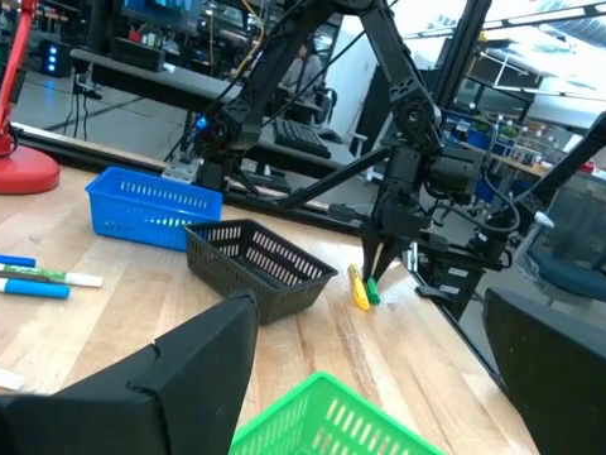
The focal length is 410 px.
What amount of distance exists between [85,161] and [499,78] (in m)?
4.353

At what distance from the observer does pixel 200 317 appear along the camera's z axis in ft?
0.291

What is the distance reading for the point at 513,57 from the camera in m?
3.986

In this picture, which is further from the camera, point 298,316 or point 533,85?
point 533,85

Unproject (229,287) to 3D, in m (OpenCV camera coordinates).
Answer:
(-0.079, 0.065, 0.446)

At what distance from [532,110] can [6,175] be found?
185.06 inches

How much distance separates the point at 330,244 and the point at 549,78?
4.375 metres

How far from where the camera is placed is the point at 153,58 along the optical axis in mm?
1047

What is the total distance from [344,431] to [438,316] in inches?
13.00

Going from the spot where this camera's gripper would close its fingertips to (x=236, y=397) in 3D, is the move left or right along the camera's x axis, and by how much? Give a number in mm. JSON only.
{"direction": "left", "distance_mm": 32}

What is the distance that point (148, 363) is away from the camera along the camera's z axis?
6.9 centimetres

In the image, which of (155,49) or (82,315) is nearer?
(82,315)

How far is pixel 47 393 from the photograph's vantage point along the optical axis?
284 mm

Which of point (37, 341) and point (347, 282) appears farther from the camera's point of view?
point (347, 282)

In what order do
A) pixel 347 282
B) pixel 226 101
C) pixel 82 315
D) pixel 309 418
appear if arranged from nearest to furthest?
1. pixel 309 418
2. pixel 82 315
3. pixel 347 282
4. pixel 226 101

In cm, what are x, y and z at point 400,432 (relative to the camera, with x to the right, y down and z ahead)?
(6.5, 13.5, 26.3)

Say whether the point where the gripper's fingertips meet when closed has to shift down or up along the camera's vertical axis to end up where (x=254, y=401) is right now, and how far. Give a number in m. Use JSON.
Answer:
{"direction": "down", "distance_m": 0.119}

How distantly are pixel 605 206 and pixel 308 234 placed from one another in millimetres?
2156

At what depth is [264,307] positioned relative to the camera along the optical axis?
16.34 inches

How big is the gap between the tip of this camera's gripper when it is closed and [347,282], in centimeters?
48.6

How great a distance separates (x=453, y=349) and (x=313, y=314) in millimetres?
183

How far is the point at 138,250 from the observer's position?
498 mm

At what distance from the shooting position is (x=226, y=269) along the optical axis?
441 millimetres

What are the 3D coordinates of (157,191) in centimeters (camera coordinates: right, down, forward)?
(-21.0, -5.2, 60.6)

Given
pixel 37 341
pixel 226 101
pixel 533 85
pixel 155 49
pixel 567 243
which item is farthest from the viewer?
pixel 533 85

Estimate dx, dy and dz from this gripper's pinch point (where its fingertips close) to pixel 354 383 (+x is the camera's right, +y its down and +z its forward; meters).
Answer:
(0.031, 0.128, 0.275)

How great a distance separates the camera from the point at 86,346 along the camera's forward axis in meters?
0.333
